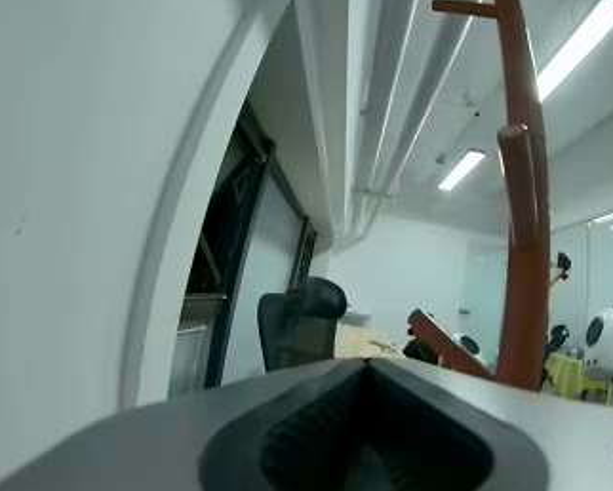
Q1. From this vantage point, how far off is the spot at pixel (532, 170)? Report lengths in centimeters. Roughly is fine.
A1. 13 cm

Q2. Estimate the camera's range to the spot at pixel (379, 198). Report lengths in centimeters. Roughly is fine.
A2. 254 cm

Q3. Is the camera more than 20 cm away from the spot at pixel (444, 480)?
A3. nope

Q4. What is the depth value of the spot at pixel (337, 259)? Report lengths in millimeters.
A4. 4615 mm

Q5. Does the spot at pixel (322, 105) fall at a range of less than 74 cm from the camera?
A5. nope

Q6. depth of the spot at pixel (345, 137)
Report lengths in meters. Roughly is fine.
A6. 1.70 m

